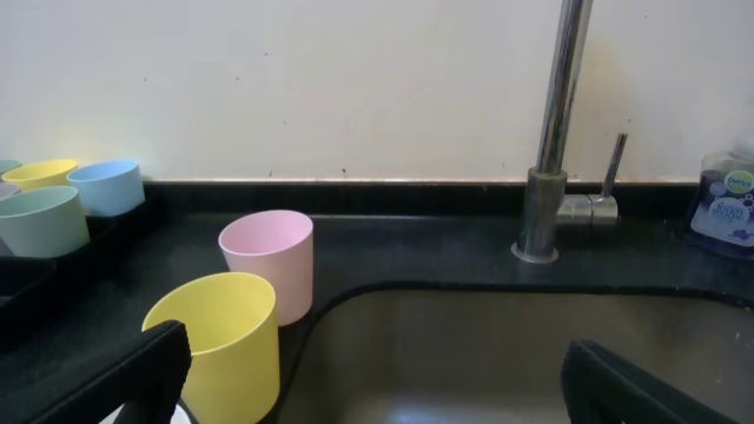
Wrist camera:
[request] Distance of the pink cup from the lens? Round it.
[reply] Roughly 27 centimetres.
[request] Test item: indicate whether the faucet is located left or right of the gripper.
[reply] Right.
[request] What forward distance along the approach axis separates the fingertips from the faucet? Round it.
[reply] Roughly 26 centimetres.
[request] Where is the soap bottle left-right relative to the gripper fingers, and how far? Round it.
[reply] Right by 30 centimetres.
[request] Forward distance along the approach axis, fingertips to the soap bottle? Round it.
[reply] Roughly 25 centimetres.
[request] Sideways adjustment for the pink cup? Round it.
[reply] Left by 9 centimetres.
